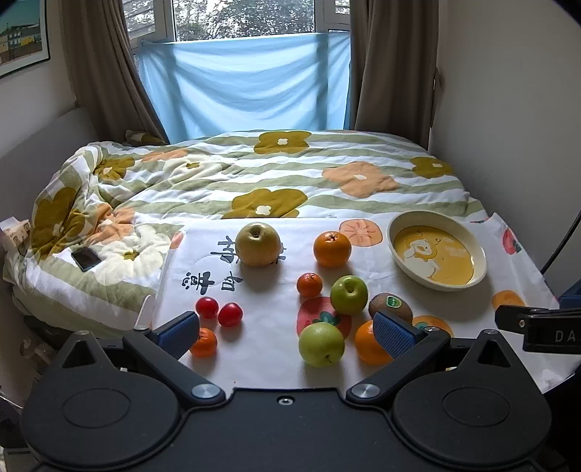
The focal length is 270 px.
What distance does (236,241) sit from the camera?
41.9cm

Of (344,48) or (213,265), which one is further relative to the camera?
(344,48)

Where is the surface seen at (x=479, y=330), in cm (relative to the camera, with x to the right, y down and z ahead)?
(29.5, 12.0, 32.3)

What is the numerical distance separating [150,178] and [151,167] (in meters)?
0.077

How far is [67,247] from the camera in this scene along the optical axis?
74.3 cm

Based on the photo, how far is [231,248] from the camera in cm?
47.0

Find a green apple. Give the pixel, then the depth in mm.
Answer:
(321, 344), 288 mm

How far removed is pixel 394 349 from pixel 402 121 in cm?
167.7

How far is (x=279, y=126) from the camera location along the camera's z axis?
5.222 feet

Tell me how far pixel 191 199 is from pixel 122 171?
45.1cm

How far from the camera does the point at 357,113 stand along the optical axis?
1.415 m

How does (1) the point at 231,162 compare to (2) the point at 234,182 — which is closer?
(2) the point at 234,182

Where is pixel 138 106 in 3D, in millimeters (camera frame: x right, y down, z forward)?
(-911, -898, 1321)

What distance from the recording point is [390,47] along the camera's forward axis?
3.531 feet

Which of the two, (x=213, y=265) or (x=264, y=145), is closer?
(x=213, y=265)

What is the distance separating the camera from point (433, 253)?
1.436 ft

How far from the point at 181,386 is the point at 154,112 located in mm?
1821

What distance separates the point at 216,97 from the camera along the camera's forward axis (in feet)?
4.708
